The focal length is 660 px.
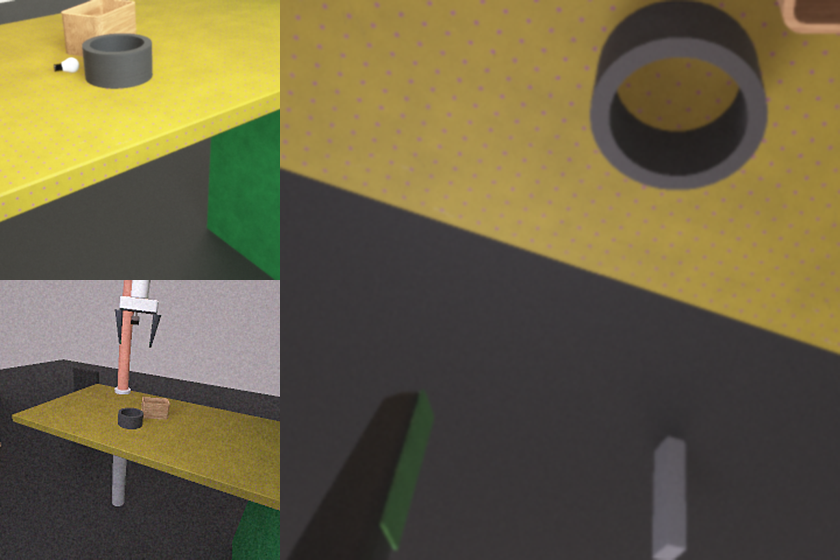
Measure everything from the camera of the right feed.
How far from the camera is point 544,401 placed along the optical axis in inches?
85.20

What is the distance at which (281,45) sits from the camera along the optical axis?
0.40 metres

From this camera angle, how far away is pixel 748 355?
6.171 ft

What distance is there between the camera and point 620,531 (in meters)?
2.78

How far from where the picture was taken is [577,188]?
45.3cm

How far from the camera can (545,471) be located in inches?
98.00

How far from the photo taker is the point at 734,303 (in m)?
0.52

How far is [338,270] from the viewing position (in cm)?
182.4

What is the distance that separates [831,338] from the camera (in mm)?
532
